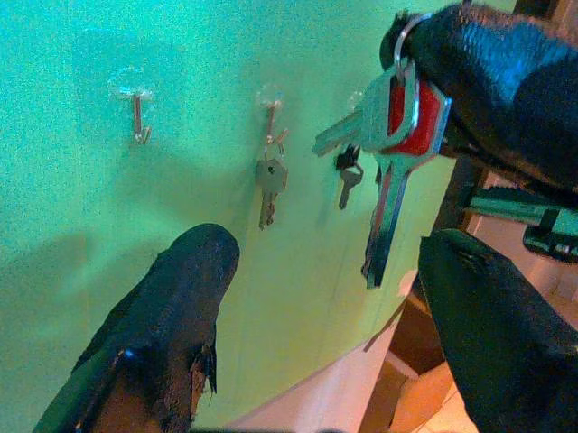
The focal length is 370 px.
The silver key at 268,176 and point 174,357 are 0.195m apart.
Point 562,43 and point 51,306 are 0.233m apart.
Point 338,308 and point 498,103 are 0.366m apart.
Point 175,419 and point 209,284 are 0.027m apart.
For point 51,306 versus the silver key at 268,176, closer to the camera is point 51,306.
Between point 174,357 and point 338,308, the lens is nearest to point 174,357.
The camera is separated from point 209,284 by 0.083m.
The scene depth at point 175,419 is 0.067m.
